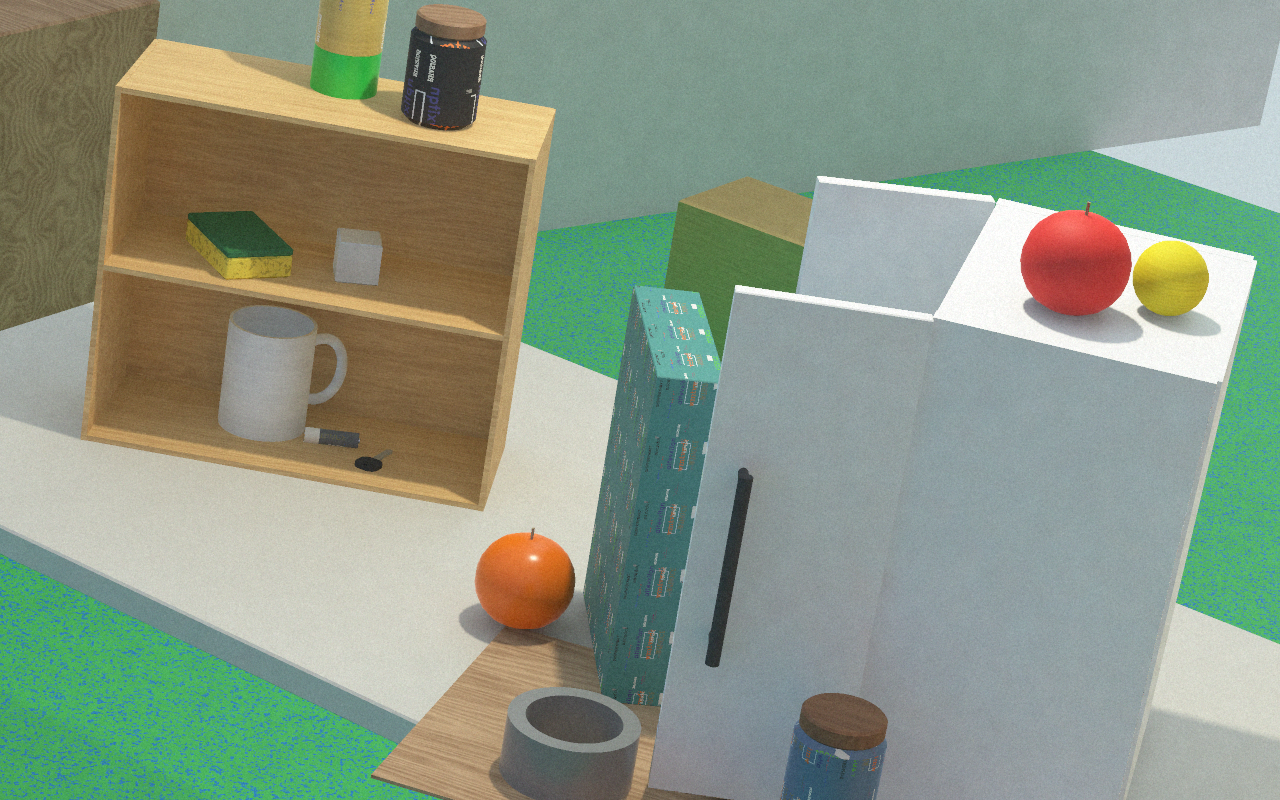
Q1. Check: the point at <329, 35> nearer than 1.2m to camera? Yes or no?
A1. no

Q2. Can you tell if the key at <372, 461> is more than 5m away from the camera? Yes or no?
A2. no

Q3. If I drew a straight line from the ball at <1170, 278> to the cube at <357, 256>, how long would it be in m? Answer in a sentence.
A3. That's roughly 0.83m.

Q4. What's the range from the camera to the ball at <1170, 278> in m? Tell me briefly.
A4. About 2.50m.

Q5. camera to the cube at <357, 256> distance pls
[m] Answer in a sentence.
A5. It's 3.01m away.

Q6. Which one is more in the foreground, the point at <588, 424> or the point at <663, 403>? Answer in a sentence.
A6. That's the point at <663, 403>.

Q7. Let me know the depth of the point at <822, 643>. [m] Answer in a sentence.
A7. It's roughly 2.54m from the lens.

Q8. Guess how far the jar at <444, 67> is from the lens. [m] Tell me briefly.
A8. Looks like 2.91m.

